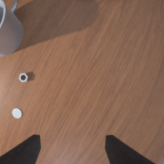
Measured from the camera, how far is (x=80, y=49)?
22.7 cm

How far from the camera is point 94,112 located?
0.235 m

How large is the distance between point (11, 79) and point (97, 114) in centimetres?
18.0

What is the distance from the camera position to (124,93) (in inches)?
9.51

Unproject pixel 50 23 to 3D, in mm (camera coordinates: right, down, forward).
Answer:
(-59, -113, 217)

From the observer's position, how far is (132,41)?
24.0 centimetres

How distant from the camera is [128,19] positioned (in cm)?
23.7

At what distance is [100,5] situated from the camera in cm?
22.8

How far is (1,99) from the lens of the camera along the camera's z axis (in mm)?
210

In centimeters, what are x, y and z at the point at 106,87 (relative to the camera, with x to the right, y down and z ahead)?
(4.6, 1.1, 23.6)

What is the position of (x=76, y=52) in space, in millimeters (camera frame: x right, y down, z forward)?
(-10, -55, 226)

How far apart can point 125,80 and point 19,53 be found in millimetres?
214

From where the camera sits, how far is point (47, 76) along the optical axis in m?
0.221

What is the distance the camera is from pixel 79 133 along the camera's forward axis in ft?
0.766
